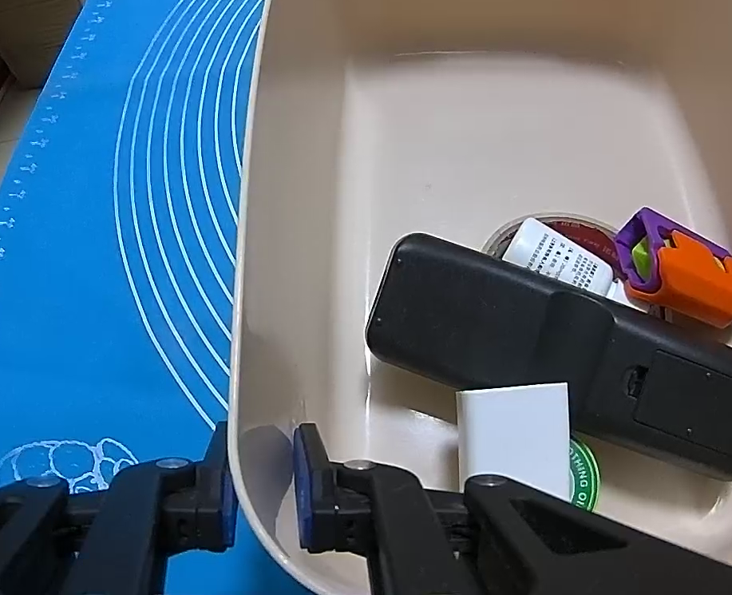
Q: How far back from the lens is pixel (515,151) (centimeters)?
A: 28.2 centimeters
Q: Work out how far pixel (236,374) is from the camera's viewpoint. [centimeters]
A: 11.8 centimeters
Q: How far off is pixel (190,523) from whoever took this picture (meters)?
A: 0.090 meters
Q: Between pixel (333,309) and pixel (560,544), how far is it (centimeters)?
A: 16.9 centimeters
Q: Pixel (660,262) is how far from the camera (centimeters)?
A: 19.7 centimeters
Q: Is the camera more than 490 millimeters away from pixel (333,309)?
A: no
